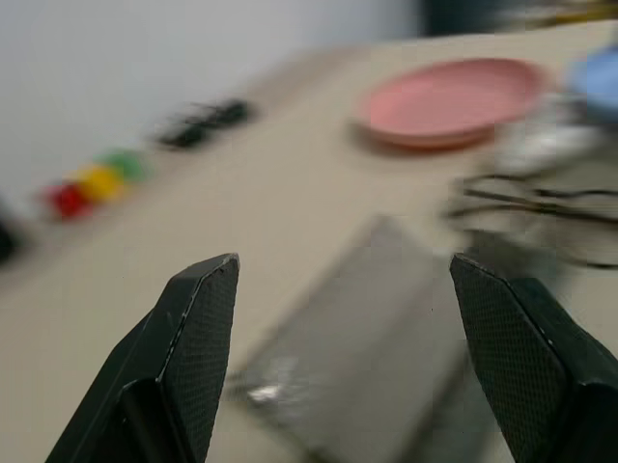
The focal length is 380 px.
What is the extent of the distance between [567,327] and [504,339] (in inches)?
0.47

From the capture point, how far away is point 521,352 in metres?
0.07

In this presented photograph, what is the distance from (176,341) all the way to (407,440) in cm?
14.2

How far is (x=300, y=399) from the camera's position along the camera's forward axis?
0.20 meters

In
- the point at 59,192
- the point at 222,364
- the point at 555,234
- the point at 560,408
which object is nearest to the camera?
the point at 560,408

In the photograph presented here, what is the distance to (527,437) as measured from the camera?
0.223 feet

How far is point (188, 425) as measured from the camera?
6.5cm

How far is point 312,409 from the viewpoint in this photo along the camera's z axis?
0.20 meters

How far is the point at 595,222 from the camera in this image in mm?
240

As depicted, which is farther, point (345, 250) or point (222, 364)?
point (345, 250)

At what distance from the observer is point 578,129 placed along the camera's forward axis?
0.988ft

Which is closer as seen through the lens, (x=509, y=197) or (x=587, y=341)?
(x=587, y=341)

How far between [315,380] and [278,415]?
0.03 metres

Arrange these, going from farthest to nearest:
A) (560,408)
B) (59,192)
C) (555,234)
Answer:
(59,192) → (555,234) → (560,408)

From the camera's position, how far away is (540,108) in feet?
1.02

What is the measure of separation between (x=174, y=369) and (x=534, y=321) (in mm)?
63

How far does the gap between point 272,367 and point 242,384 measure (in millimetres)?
21

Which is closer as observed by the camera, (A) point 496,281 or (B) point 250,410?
(A) point 496,281

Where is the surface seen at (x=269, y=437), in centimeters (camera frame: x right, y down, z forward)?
(-2.1, 10.7, 19.7)

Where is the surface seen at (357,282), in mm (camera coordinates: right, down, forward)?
(33, 34, 261)

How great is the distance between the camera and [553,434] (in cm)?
6.1

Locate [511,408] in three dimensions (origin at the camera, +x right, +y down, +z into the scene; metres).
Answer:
(0.039, 0.034, 0.073)

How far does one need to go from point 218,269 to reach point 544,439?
7.0cm
